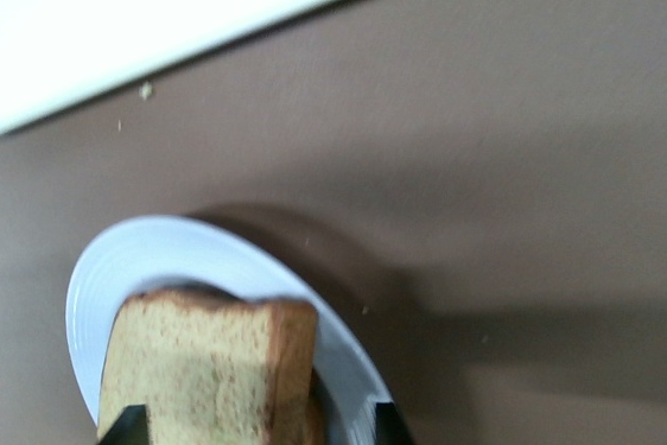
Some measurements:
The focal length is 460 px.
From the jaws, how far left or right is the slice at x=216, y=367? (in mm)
Left: 19 mm.
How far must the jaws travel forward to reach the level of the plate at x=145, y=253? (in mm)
~67 mm.
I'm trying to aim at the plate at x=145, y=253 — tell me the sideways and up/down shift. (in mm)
Left: 60 mm / up: 51 mm.
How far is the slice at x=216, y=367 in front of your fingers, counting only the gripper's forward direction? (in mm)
~20 mm.
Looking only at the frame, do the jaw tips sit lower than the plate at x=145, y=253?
Yes.
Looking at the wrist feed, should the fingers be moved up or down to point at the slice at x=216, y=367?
Up.
